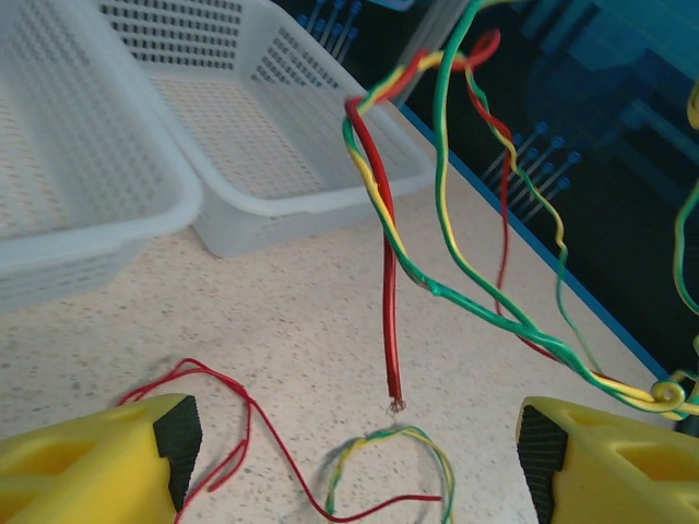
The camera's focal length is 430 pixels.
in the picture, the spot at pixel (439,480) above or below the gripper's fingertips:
below
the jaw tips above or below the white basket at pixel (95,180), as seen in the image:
below
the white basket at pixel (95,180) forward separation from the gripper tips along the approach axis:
23.6 cm
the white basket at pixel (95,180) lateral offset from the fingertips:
left: 19.5 cm
